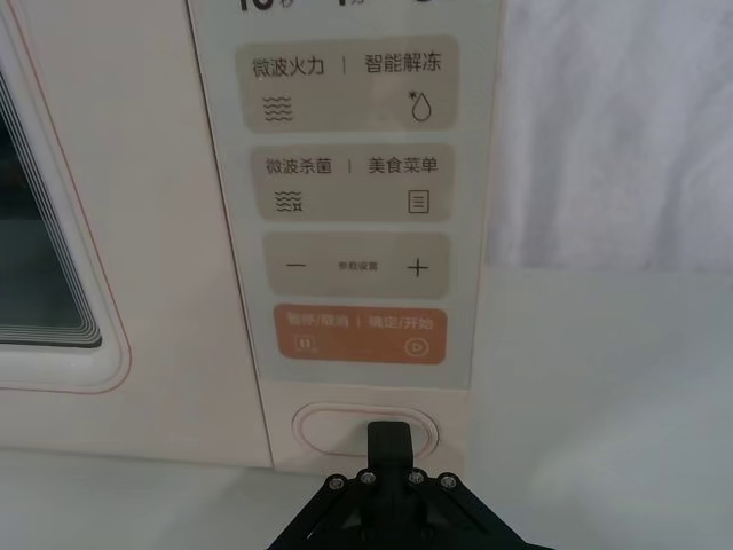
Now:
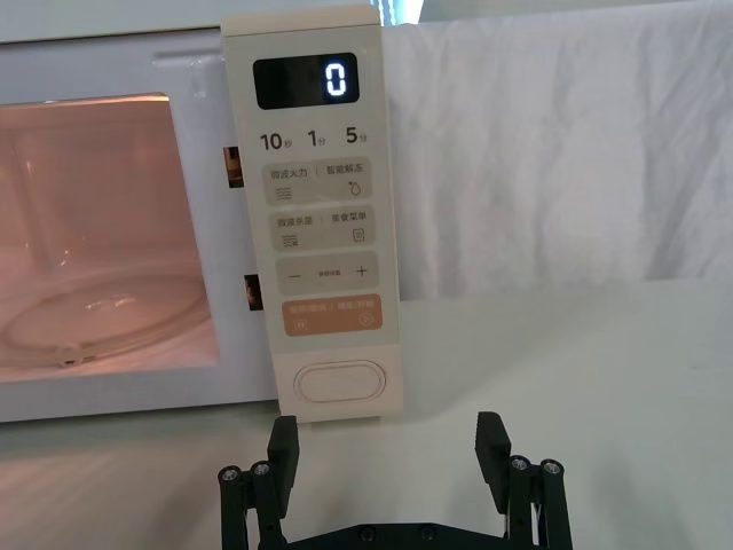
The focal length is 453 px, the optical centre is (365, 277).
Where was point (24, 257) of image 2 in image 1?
hidden
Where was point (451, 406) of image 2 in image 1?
[536, 464]
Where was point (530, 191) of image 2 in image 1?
[676, 127]
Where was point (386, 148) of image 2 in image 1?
[499, 18]
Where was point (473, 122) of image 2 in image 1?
[611, 14]
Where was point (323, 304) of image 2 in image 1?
[345, 315]
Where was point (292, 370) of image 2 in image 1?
[291, 405]
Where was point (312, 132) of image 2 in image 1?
out of view
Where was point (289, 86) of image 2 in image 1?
out of view
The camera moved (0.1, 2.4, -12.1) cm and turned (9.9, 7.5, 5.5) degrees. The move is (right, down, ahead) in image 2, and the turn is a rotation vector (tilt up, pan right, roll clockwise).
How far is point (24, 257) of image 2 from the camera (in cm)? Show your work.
Same point in image 1: hidden, so can't triangulate
Estimated depth ≈ 49.5 cm
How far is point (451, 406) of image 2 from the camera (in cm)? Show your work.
Same point in image 1: (536, 464)
Lens distortion: small
Corrected for the turn = (536, 464) rotated by (-9.9, -7.5, -5.5) degrees = (504, 537)
Parallax in y = 537 - 406 = 131 px
Pixels from centre = 537 - 277 = 260 px
Depth = (focal length · move down - pixels from centre · move ahead) / parallax = (453 · 2.4 - 260 · (-12.1)) / 131 = (1087.2 - (-3146)) / 131 = 4233.2 / 131 = 32.3 cm
